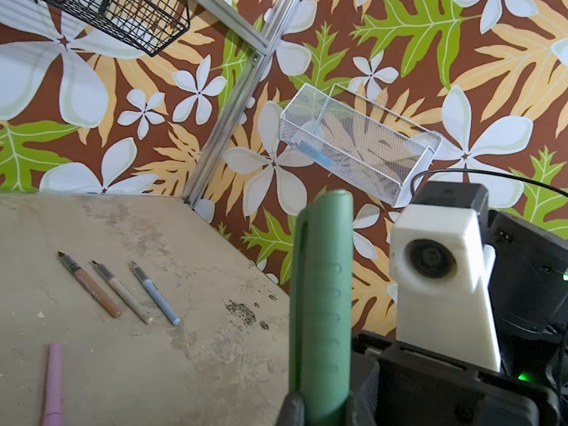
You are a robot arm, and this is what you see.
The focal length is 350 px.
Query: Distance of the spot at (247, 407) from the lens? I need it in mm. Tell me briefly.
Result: It's roughly 432 millimeters from the lens.
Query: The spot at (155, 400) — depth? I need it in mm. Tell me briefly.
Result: The spot at (155, 400) sits about 382 millimeters away.
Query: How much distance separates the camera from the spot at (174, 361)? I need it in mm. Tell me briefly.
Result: The depth is 439 millimeters.
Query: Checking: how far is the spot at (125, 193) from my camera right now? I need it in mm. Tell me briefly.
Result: Somewhere near 773 millimeters.
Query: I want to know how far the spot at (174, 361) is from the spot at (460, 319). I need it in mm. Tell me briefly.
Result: My estimate is 378 millimeters.
